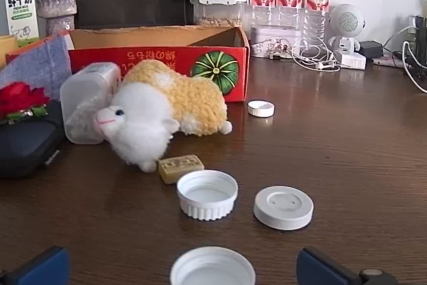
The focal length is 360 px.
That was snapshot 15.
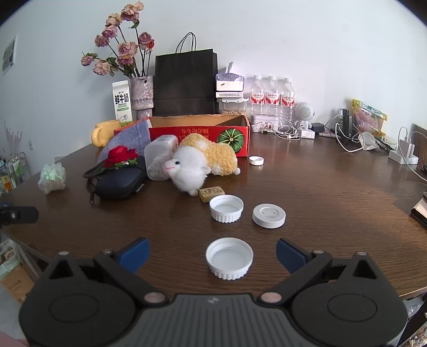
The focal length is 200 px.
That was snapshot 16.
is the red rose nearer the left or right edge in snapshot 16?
Left
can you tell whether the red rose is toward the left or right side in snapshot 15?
Left
